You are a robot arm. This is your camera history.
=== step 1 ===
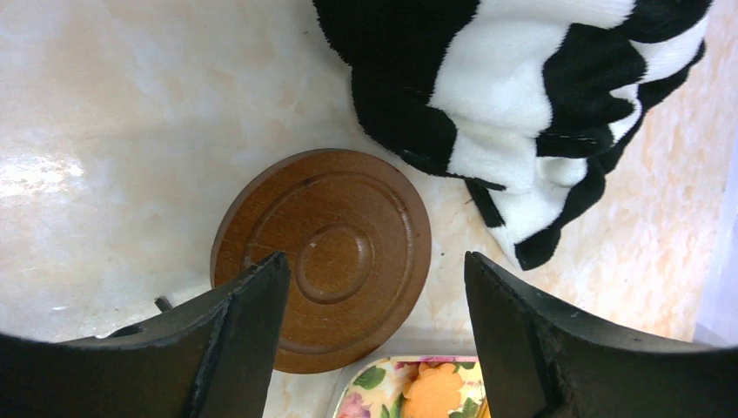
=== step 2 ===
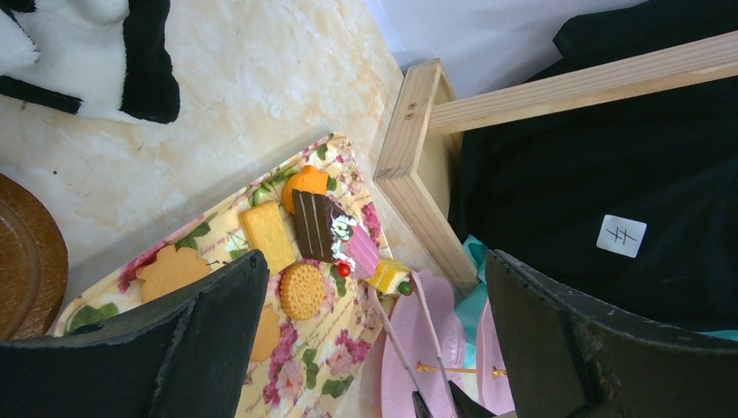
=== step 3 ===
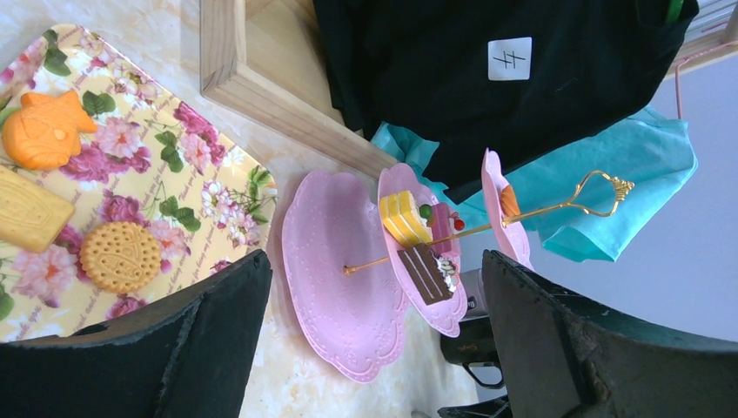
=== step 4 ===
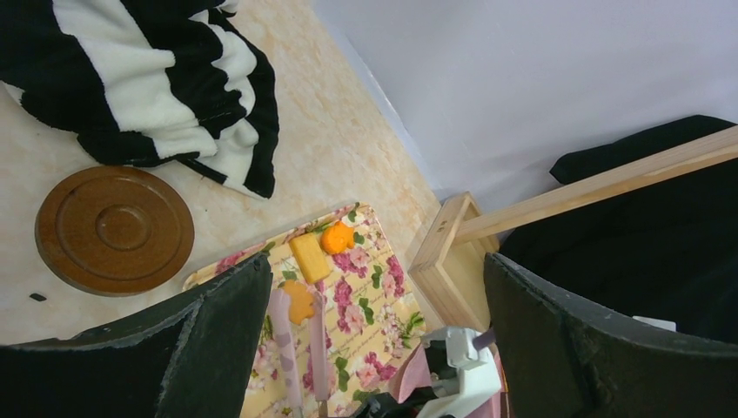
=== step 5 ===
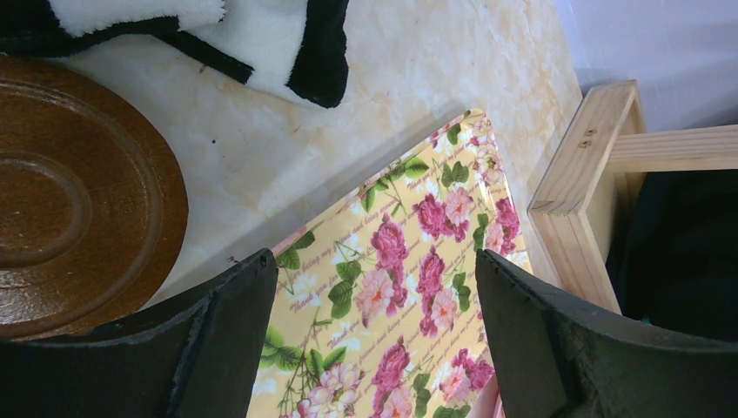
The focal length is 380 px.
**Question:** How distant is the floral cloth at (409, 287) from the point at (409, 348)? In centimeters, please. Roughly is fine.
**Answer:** 4

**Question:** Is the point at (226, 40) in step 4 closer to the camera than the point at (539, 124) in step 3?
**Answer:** Yes

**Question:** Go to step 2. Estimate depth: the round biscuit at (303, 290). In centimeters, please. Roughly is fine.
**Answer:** 32

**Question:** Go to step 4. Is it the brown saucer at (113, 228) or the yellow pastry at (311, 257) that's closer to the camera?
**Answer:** brown saucer

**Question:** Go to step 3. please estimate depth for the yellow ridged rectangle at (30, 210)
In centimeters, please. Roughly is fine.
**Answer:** 21

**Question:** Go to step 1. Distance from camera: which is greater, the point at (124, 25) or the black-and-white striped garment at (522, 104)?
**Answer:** black-and-white striped garment at (522, 104)

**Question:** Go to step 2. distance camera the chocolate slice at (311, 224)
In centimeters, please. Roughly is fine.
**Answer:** 31

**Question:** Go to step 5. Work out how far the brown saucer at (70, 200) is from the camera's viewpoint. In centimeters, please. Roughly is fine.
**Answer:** 14

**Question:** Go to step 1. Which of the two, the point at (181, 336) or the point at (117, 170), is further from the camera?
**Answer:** point at (117, 170)

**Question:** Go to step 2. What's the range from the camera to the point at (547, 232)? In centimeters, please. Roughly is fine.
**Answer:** 57

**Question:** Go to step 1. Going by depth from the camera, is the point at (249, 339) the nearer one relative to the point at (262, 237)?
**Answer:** Yes

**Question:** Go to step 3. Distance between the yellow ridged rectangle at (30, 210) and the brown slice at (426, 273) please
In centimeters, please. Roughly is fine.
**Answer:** 31

